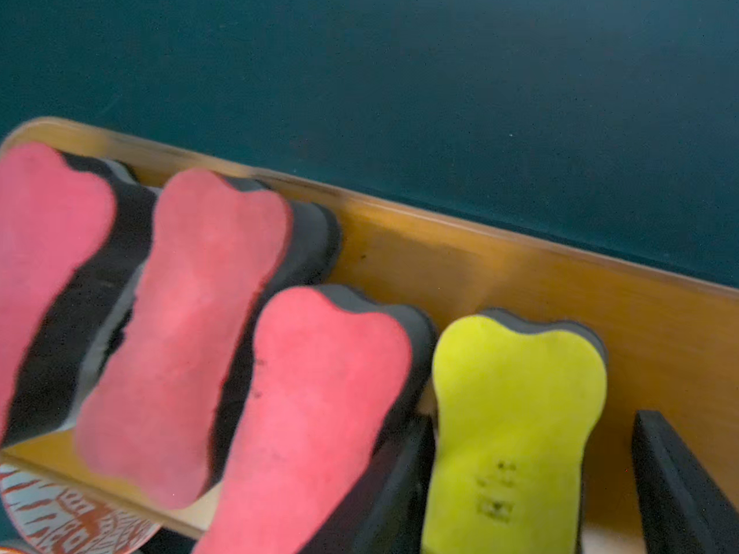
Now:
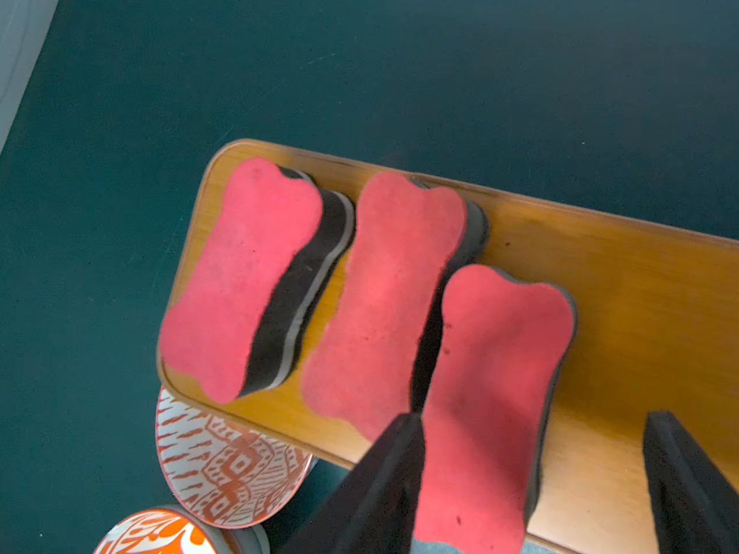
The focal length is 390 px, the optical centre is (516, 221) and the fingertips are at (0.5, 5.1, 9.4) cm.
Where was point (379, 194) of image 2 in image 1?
[184, 197]
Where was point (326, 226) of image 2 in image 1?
[124, 232]
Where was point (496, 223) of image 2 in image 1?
[351, 231]
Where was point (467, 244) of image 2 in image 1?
[296, 261]
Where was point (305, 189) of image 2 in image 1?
[96, 185]
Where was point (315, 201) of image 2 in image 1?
[106, 202]
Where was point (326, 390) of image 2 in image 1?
[108, 442]
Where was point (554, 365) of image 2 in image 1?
[384, 413]
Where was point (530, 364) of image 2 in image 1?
[356, 411]
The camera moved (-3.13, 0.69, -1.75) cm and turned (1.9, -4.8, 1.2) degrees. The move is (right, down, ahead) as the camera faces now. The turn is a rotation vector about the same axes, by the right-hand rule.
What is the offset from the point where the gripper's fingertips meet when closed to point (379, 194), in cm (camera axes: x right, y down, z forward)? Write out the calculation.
In image 1: (184, 197)
Lens distortion: small
Without the rotation = (184, 197) rotated by (-1.9, 4.8, -1.2) degrees = (237, 217)
Parallax in x = 237 - 379 = -142 px
Pixels from centre = 237 - 516 = -279 px
Depth = (focal length * move right - pixels from centre * move ahead) / parallax = (390 * (-3.13) - (-279) * (-1.75)) / (-142) = (-1220.7 - 488.25) / (-142) = -1708.95 / (-142) = 12.0 cm
Right of the camera = (x - centre x) * depth / focal length = (379 - 516) * 12.0 / 390 = -4.2 cm
Down from the camera = (y - centre y) * depth / focal length = (194 - 221) * 12.0 / 390 = -0.8 cm
From the fingertips = (right, down, depth) - fingertips = (-4.2, -0.8, 12.0) - (0.5, 5.1, 9.4) = (-4.7, -5.9, 2.6) cm
Is that point where the fingertips would close? no
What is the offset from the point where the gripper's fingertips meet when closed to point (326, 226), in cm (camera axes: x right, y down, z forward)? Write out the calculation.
In image 1: (124, 232)
Lens distortion: small
Without the rotation = (124, 232) rotated by (-1.9, 4.8, -1.2) degrees = (185, 251)
Parallax in x = 185 - 326 = -141 px
Pixels from centre = 185 - 516 = -331 px
Depth = (focal length * move right - pixels from centre * move ahead) / parallax = (390 * (-3.13) - (-331) * (-1.75)) / (-141) = (-1220.7 - 579.25) / (-141) = -1799.95 / (-141) = 12.8 cm
Right of the camera = (x - centre x) * depth / focal length = (326 - 516) * 12.8 / 390 = -6.2 cm
Down from the camera = (y - centre y) * depth / focal length = (226 - 221) * 12.8 / 390 = 0.2 cm
From the fingertips = (right, down, depth) - fingertips = (-6.2, 0.2, 12.8) - (0.5, 5.1, 9.4) = (-6.7, -4.9, 3.4) cm
Is that point where the fingertips would close? no
